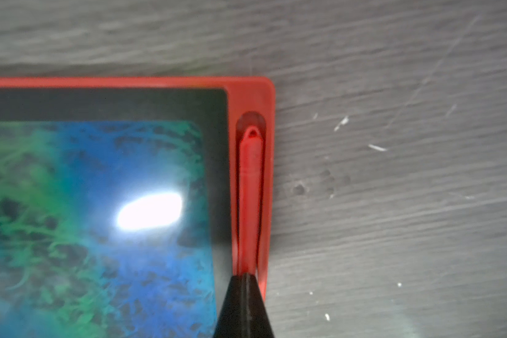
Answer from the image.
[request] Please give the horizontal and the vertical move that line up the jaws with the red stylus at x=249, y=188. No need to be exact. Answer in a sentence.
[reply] Aligning the claw with the red stylus at x=249, y=188 in the gripper's frame takes 0 millimetres left and 48 millimetres up.
